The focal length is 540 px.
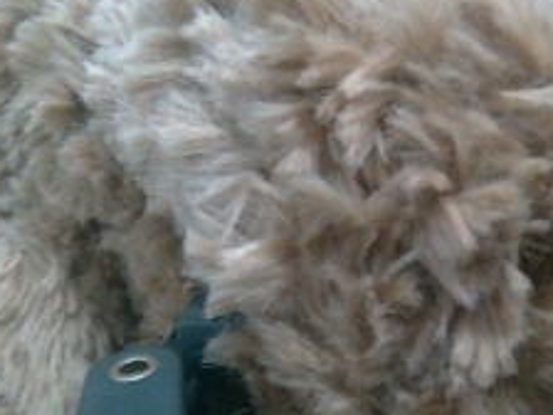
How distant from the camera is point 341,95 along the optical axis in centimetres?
7.0

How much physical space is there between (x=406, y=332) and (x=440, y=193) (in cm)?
1.8

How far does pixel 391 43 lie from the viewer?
6.9cm

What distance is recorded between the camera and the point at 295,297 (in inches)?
2.87

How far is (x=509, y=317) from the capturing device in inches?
2.47

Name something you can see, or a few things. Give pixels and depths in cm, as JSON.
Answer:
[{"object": "bear", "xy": [428, 228], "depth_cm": 6.5}]

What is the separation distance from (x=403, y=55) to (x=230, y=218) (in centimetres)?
3.2

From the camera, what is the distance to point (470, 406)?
6.4cm

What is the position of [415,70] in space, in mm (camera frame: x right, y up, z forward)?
(18, 17, 67)

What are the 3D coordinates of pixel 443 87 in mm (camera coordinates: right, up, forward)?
(21, 15, 67)

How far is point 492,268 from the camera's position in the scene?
6.3cm

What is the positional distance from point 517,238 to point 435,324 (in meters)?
0.015

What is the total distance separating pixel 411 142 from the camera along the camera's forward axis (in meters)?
0.067

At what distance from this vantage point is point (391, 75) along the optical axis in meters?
0.069

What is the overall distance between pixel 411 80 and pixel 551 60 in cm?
1.8
